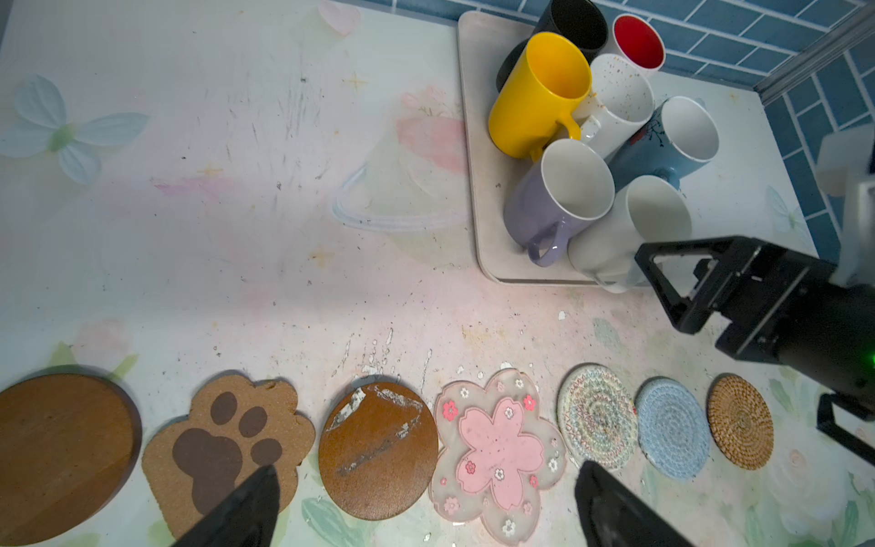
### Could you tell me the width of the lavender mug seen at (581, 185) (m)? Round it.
0.08 metres

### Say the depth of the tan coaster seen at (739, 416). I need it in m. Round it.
0.40 metres

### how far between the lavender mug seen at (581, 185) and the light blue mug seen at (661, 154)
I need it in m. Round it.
0.10 metres

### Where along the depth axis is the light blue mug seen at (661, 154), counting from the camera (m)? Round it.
0.35 metres

